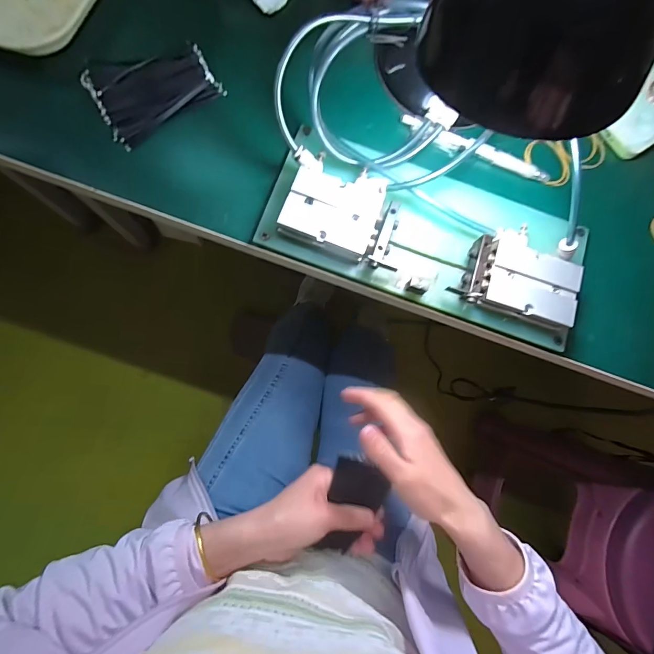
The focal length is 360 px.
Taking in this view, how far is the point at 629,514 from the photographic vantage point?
0.578 metres

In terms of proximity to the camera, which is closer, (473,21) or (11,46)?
(473,21)

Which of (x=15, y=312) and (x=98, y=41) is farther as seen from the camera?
(x=15, y=312)

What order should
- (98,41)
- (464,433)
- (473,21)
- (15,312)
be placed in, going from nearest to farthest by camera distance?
(473,21), (98,41), (464,433), (15,312)

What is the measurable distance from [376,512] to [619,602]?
511mm

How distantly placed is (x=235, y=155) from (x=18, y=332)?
5.125 feet

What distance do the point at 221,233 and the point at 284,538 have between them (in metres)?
0.270

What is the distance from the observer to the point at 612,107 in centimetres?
17.5

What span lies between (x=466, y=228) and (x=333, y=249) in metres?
0.119

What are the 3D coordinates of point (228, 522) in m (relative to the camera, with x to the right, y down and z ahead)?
(-0.086, 0.171, 0.319)

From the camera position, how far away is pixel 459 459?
93.8 cm

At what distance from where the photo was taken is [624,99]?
6.80 inches

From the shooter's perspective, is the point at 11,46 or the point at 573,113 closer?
the point at 573,113

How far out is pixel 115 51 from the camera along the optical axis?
0.339 metres

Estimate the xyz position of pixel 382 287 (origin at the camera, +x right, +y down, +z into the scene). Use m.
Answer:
(0.048, -0.033, 0.312)

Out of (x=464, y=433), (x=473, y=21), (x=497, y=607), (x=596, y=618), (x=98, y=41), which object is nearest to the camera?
(x=473, y=21)

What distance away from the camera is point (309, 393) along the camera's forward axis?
541 millimetres

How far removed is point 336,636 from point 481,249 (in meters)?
0.298

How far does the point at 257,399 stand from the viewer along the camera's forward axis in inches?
20.46

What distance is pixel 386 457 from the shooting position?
28.9 cm

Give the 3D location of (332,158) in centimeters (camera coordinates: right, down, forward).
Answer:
(0.5, -14.6, 31.5)

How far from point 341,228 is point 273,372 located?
0.293 metres

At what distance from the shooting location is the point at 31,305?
1.360 meters
